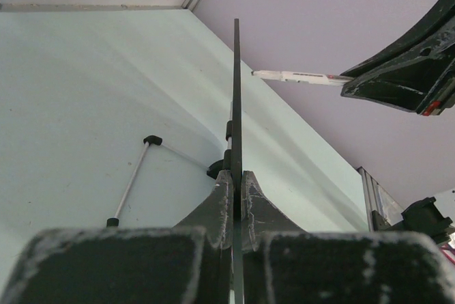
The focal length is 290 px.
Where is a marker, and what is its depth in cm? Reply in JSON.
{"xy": [288, 76], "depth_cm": 29.1}
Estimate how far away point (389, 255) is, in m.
0.033
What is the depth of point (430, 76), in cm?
27.8
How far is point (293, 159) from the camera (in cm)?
65.1
